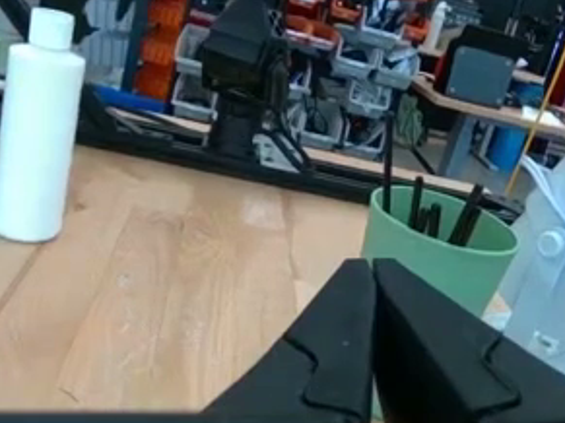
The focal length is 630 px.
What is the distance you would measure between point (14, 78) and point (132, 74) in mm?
2263

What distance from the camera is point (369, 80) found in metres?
2.168

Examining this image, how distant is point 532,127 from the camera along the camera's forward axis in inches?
83.68

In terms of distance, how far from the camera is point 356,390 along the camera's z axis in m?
0.063

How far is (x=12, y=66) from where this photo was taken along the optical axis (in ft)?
1.365

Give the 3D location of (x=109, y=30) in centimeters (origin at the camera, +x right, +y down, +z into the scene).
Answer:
(-69.9, -73.9, 255.4)

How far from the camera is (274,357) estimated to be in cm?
7.1

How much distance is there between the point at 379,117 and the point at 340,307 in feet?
7.253

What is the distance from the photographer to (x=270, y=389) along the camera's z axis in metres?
0.064

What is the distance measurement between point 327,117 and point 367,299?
2264 mm

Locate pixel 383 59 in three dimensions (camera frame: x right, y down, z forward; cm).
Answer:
(35.5, -53.4, 217.5)

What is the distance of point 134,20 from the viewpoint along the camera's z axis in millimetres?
2491

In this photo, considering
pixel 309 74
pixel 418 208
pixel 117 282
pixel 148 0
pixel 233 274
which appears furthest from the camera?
pixel 148 0

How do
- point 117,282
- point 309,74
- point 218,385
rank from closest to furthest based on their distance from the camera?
point 218,385, point 117,282, point 309,74

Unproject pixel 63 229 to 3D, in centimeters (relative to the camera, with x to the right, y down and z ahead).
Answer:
(-16.7, 1.4, 48.9)

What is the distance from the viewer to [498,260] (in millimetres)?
326

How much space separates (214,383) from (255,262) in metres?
0.161

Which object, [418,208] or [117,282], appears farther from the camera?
[117,282]

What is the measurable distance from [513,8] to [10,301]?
4.883m

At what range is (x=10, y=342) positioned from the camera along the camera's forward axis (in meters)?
0.359

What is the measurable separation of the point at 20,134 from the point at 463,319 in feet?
1.341

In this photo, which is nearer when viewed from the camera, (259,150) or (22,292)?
(22,292)

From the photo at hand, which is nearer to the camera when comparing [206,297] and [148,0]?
[206,297]
